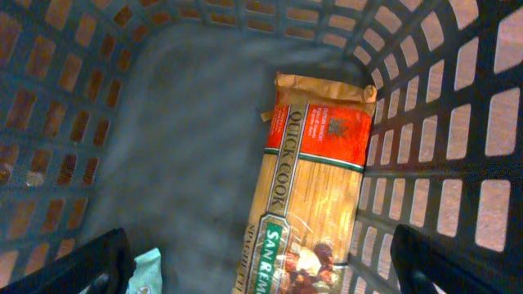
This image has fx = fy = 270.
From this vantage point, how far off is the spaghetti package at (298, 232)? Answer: 20.5 cm.
